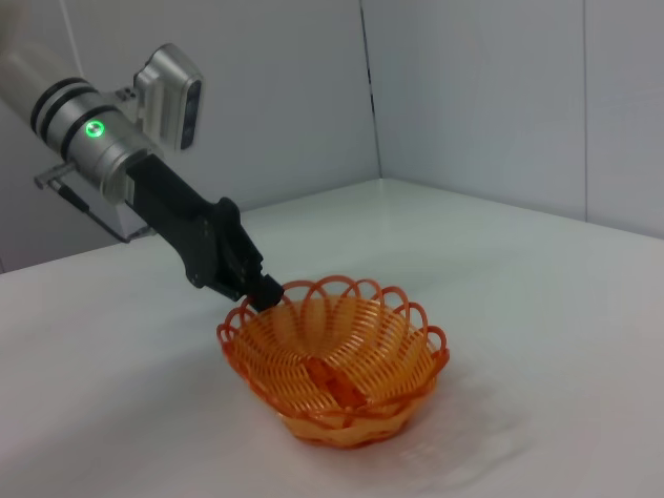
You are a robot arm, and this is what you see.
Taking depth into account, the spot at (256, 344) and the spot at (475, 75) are 480 mm apart.
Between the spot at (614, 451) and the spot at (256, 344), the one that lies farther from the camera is the spot at (256, 344).
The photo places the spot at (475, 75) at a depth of 757 mm.
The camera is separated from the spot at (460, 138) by 814 mm.
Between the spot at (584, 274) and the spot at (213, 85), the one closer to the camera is the spot at (584, 274).
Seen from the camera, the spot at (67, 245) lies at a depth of 1012 mm.
